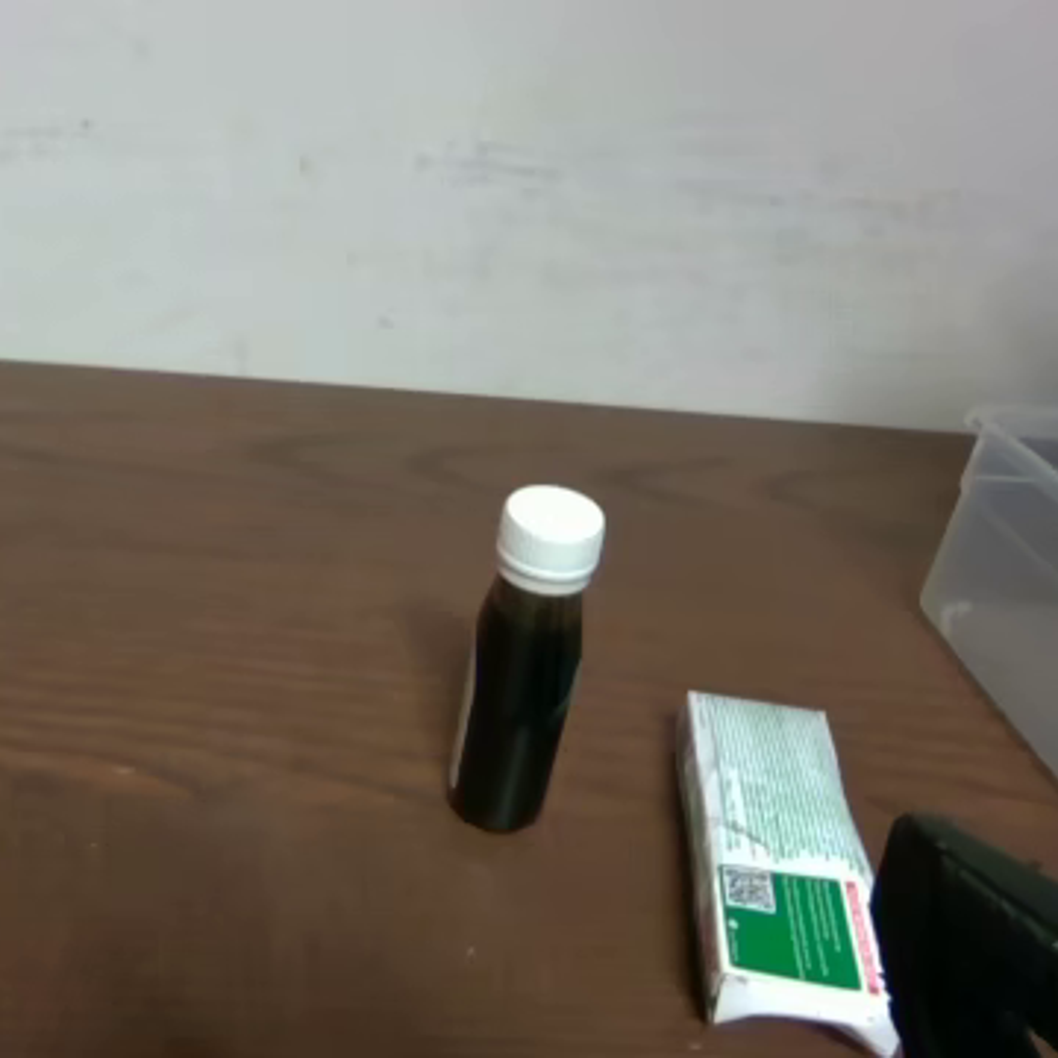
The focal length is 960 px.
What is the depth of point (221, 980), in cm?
26.0
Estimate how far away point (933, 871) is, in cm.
8.5
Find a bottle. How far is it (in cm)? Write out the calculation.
Pixel: (527, 645)
Opposite edges: (475, 649), (576, 668)
Size in pixels = sqrt((576 - 475)^2 + (668 - 649)^2) = 103 px
Actual size ≈ 3.1 cm
Distance from the camera = focal length * actual size / size in pixels = 960 * 3.1 / 103 = 28.9 cm
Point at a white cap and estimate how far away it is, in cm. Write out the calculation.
Pixel: (553, 515)
Opposite edges: (539, 593), (560, 489)
Size in pixels = sqrt((560 - 539)^2 + (593 - 489)^2) = 106 px
Actual size ≈ 3.1 cm
Distance from the camera = focal length * actual size / size in pixels = 960 * 3.1 / 106 = 28.1 cm
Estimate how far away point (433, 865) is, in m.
0.300
